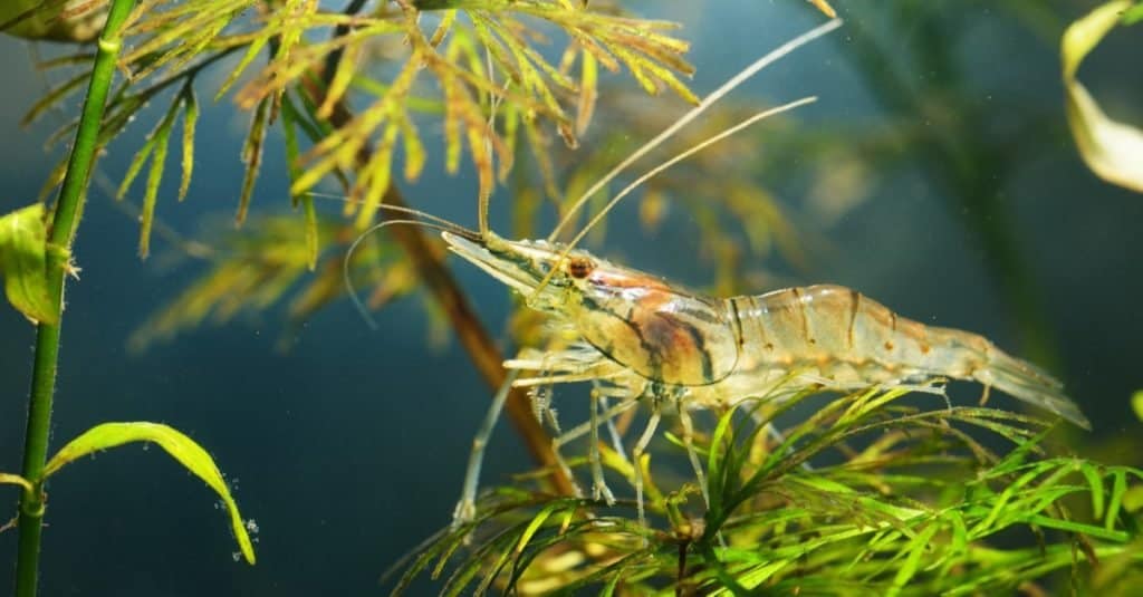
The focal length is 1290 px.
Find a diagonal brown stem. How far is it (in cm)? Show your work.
Pixel: (463, 318)
Edges: (313, 78), (569, 493)
Apparent size = sqrt((569 - 313)^2 + (493 - 78)^2) = 488 px
True size: about 3.6 cm
Distance = focal length * true size / apparent size = 1290 * 3.6 / 488 = 9.5 cm
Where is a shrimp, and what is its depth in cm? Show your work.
Pixel: (707, 334)
Edges: (352, 294), (1060, 385)
Apparent size = sqrt((1060 - 352)^2 + (385 - 294)^2) = 714 px
True size: about 4.5 cm
Distance = focal length * true size / apparent size = 1290 * 4.5 / 714 = 8.1 cm
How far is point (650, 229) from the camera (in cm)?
11.7
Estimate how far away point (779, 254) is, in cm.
12.2
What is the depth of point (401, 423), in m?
0.104
